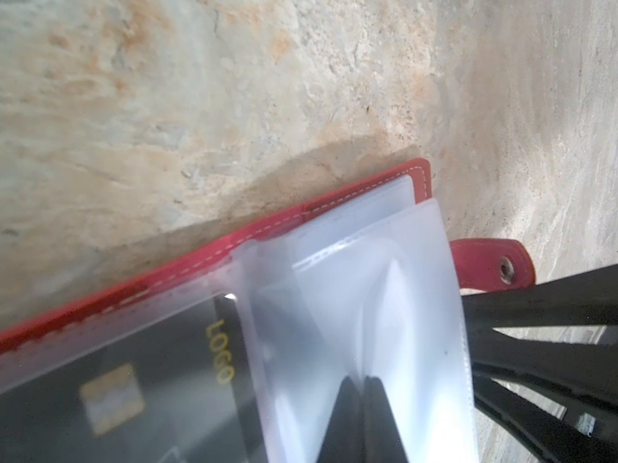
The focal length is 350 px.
the black credit card at (142,415) left-right relation to gripper = left
